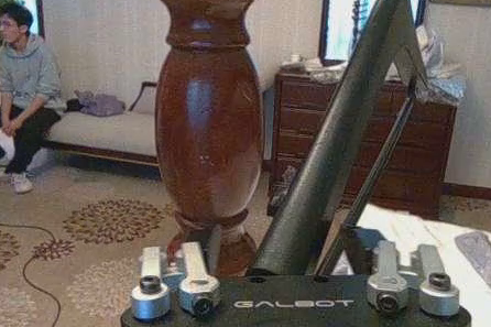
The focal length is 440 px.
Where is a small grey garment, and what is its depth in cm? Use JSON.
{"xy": [99, 105], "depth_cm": 341.8}
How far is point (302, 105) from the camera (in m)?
2.883
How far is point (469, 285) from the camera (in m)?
1.134
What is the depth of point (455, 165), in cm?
325.0
